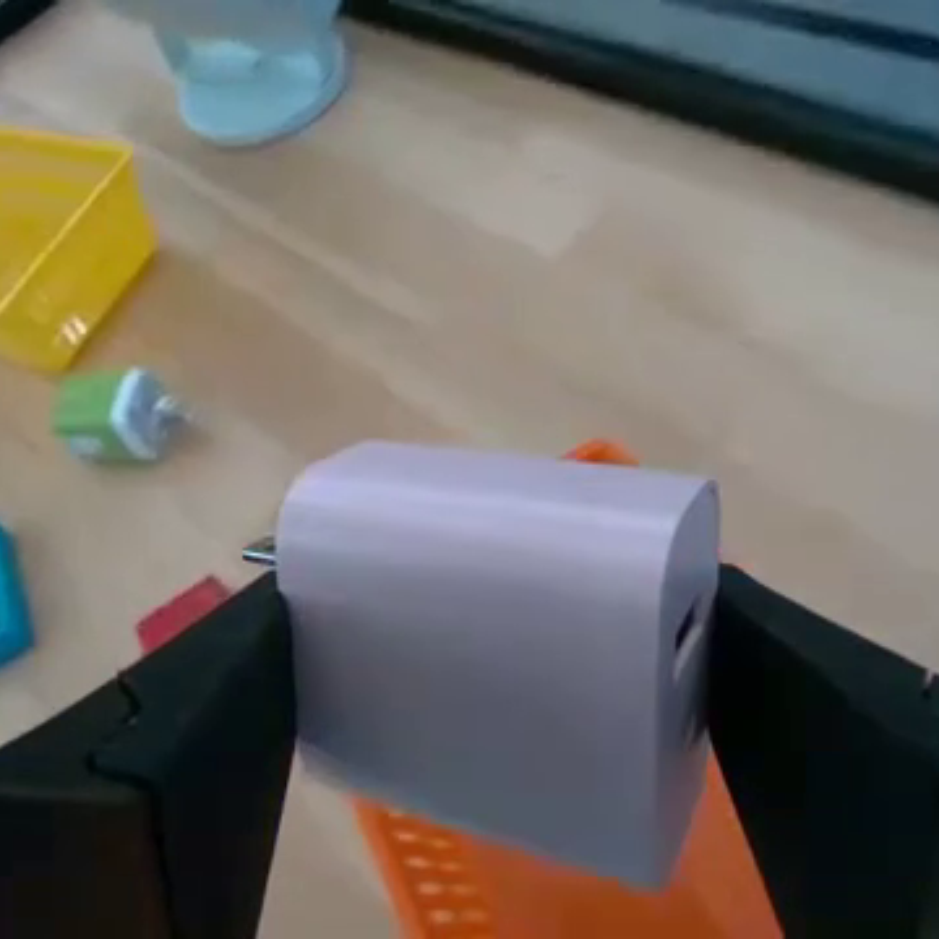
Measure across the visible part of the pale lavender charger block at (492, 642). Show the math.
Real span: about 4.2 cm
Endpoints: (474, 832), (510, 456)
Apparent span = sqrt((510 - 474)^2 + (832 - 456)^2) = 378 px
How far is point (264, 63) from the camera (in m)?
0.48
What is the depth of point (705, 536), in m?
0.09
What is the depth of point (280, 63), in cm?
47.9
